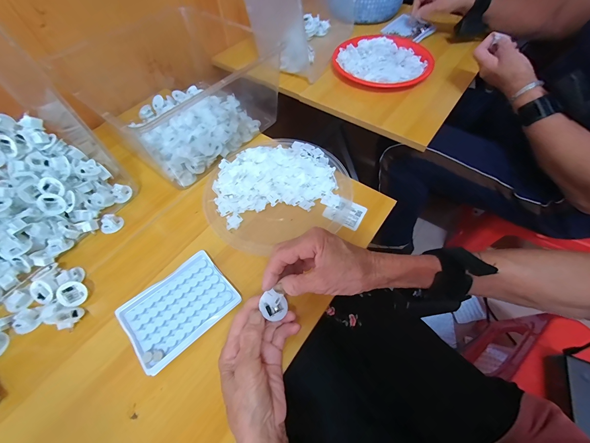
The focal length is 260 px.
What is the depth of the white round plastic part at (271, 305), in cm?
29.5
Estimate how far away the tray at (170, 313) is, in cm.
33.8
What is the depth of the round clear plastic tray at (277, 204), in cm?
44.7
